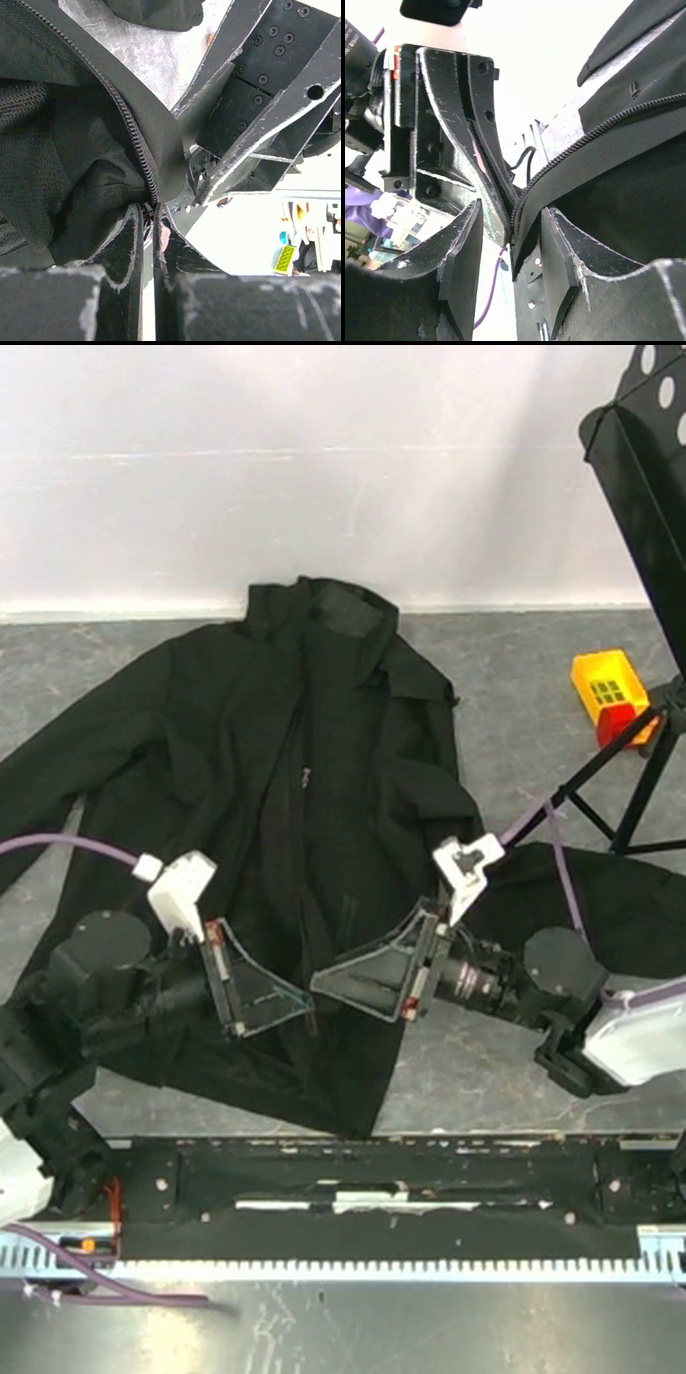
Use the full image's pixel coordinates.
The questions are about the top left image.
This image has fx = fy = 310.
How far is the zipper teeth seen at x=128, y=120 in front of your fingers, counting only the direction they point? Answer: It's 0.8 in.
